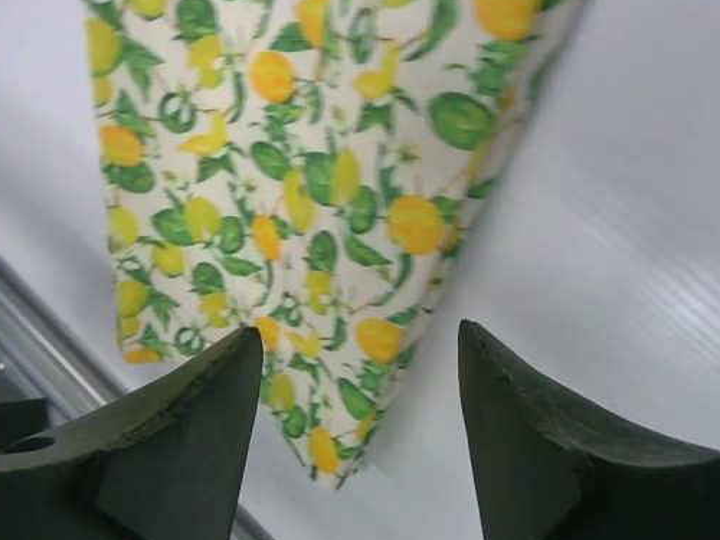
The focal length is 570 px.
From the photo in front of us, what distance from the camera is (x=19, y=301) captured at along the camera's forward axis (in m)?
0.461

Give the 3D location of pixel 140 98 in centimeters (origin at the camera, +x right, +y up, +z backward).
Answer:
(-10.6, 8.3, -27.8)

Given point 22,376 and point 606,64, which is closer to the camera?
point 606,64

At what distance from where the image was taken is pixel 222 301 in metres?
0.313

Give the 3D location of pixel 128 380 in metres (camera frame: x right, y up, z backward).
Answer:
(-0.168, -0.080, -0.418)

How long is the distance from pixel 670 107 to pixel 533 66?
45 millimetres

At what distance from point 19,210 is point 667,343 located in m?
0.412

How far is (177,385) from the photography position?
0.332 ft

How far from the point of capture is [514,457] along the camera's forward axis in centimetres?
8.7

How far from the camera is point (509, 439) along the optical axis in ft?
0.297

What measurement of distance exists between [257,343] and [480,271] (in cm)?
11.6

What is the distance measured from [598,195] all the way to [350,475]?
21.2 cm

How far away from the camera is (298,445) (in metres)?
0.316

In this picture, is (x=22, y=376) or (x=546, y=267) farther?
(x=22, y=376)

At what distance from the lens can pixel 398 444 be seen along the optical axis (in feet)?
0.965

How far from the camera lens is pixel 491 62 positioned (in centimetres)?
18.7

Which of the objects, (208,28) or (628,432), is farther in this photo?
(208,28)

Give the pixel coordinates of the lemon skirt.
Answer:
(303, 130)
